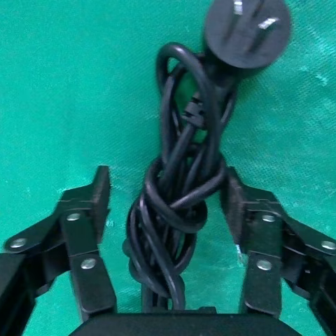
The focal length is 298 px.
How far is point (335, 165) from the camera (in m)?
0.159
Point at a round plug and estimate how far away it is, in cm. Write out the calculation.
Pixel: (248, 31)
Opposite edges: (203, 44), (287, 44)
Span in the image = 287 − 203 = 84 px
Physical span ≈ 3.2 cm
Distance from the camera = focal length × physical span ÷ span in the image = 298 × 3.2 ÷ 84 = 11.4 cm
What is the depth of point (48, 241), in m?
0.110
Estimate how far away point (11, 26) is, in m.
0.161
